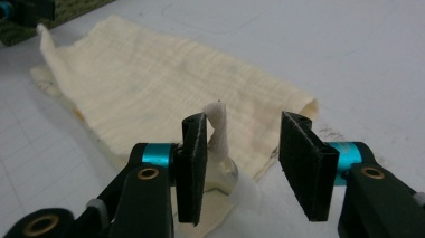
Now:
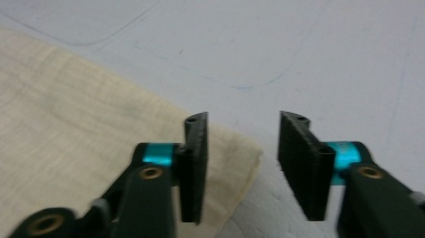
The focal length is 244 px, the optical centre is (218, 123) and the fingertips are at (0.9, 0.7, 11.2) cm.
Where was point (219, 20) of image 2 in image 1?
[309, 19]
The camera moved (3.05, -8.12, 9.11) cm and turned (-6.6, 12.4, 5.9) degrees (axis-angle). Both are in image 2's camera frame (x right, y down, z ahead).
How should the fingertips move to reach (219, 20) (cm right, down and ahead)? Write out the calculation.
Match in image 1: (309, 19)
Lens distortion: small
Without the rotation = (309, 19) rotated by (6.6, -12.4, -5.9) degrees = (244, -16)
Shift in y = -16 − 20 = -36 px
Pixels from centre = -16 − 123 = -139 px
Depth = (focal length × move down − pixels from centre × move ahead) ÷ shift = (244 × (-8.12) − (-139) × 9.11) ÷ (-36) = (-1981.28 − (-1266.29)) ÷ (-36) = -714.99 ÷ (-36) = 19.9 cm
Right of the camera = (x − centre x) × depth ÷ focal length = (219 − 218) × 19.9 ÷ 244 = 0.1 cm
Down from the camera = (y − centre y) × depth ÷ focal length = (20 − 123) × 19.9 ÷ 244 = -8.4 cm
Offset = (right, down, depth) − fingertips = (0.1, -8.4, 19.9) − (0.9, 0.7, 11.2) = (-0.8, -9.1, 8.7) cm
Would closing now pinch that exact spot? no
